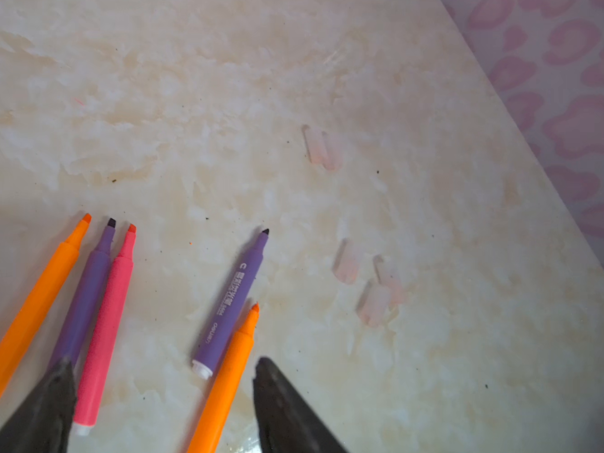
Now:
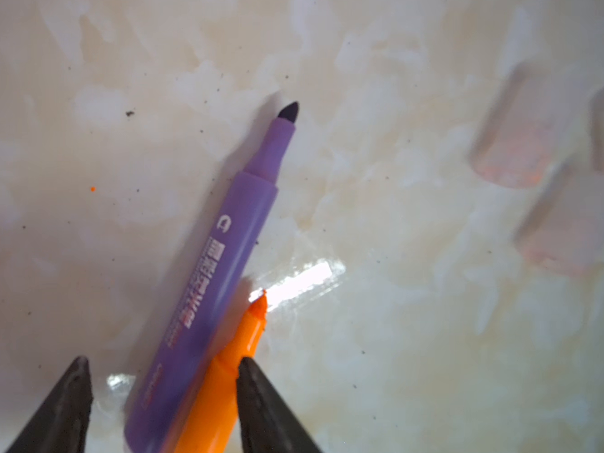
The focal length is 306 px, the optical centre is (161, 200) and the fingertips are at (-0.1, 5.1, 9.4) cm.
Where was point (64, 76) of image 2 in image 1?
[185, 199]
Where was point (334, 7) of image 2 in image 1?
[279, 202]
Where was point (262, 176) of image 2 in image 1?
[257, 251]
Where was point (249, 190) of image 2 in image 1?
[253, 255]
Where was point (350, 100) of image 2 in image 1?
[286, 235]
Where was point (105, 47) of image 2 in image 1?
[200, 193]
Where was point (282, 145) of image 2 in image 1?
[264, 243]
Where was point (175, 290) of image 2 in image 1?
[218, 295]
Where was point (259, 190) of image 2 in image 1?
[256, 255]
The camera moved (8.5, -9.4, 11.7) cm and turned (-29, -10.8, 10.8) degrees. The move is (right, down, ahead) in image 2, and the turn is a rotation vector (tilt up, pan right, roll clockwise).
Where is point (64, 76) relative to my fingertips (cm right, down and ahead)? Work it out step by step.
Match in image 1: (185, 199)
Lens distortion: small
Without the rotation = (185, 199) rotated by (29, 10.8, -10.8) degrees = (236, 14)
Parallax in x = 236 - 64 = 172 px
Pixels from centre = 236 - 161 = 75 px
Depth = (focal length * move right - pixels from centre * move ahead) / parallax = (306 * 8.5 - 75 * 11.7) / 172 = (2601 - 877.5) / 172 = 1723.5 / 172 = 10.0 cm
Right of the camera ~ -3.2 cm
Down from the camera ~ -3.8 cm
From the fingertips = (right, down, depth) - fingertips = (-3.2, -3.8, 10.0) - (-0.1, 5.1, 9.4) = (-3.1, -8.9, 0.6) cm
Would closing now pinch that exact spot? no
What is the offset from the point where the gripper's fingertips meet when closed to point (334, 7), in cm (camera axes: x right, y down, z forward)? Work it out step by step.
Match in image 1: (279, 202)
Lens distortion: small
Without the rotation = (279, 202) rotated by (29, 10.8, -10.8) degrees = (361, -14)
Parallax in x = 361 - 334 = 27 px
Pixels from centre = 361 - 161 = 200 px
Depth = (focal length * move right - pixels from centre * move ahead) / parallax = (306 * 8.5 - 200 * 11.7) / 27 = (2601 - 2340) / 27 = 261 / 27 = 9.7 cm
Right of the camera ~ 5.4 cm
Down from the camera ~ -5.7 cm
From the fingertips = (right, down, depth) - fingertips = (5.4, -5.7, 9.7) - (-0.1, 5.1, 9.4) = (5.5, -10.8, 0.3) cm
Would closing now pinch that exact spot? no
